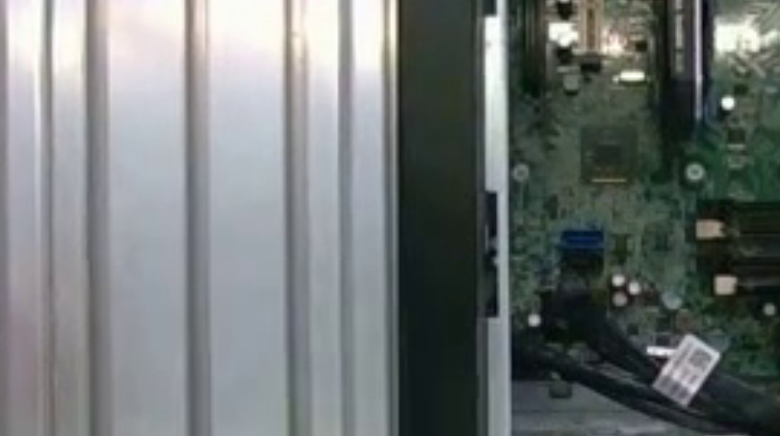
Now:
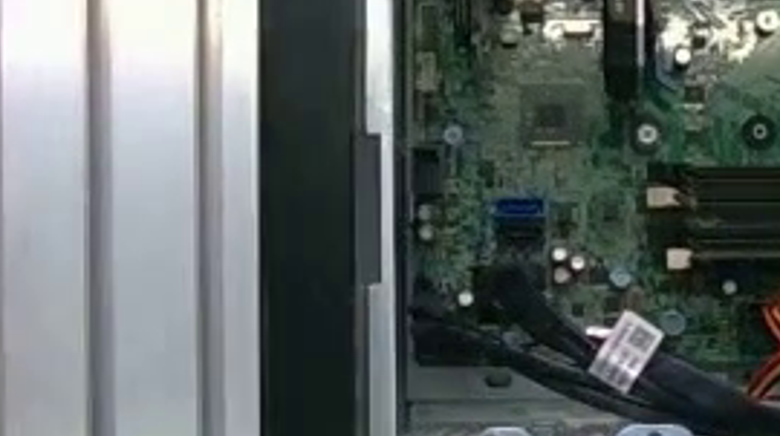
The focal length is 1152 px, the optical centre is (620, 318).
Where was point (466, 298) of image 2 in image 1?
[534, 320]
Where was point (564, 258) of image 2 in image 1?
[622, 283]
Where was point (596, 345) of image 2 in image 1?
[659, 363]
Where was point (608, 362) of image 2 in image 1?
[670, 378]
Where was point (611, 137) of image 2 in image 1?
[662, 174]
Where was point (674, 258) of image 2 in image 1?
[721, 284]
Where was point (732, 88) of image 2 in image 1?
[770, 130]
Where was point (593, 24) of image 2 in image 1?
[647, 73]
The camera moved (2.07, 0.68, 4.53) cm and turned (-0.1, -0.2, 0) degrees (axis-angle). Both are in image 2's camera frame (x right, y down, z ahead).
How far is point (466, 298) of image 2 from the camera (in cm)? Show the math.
Same point in image 1: (534, 320)
Lens distortion: small
Corrected for the turn = (534, 320) rotated by (0.1, 0.2, 0) degrees = (538, 318)
Parallax in x = 538 - 466 = 72 px
Pixels from centre = 538 - 620 = -82 px
Depth = (focal length * move right - pixels from centre * move ahead) / parallax = (1152 * 2.07 - (-82) * 4.53) / 72 = (2384.64 - (-371.46)) / 72 = 2756.1 / 72 = 38.3 cm
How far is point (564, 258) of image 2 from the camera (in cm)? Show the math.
Same point in image 1: (622, 283)
Lens distortion: small
Corrected for the turn = (622, 283) rotated by (0.1, 0.2, 0) degrees = (626, 281)
Parallax in x = 626 - 564 = 62 px
Pixels from centre = 626 - 620 = 6 px
Depth = (focal length * move right - pixels from centre * move ahead) / parallax = (1152 * 2.07 - 6 * 4.53) / 62 = (2384.64 - 27.18) / 62 = 2357.46 / 62 = 38.0 cm
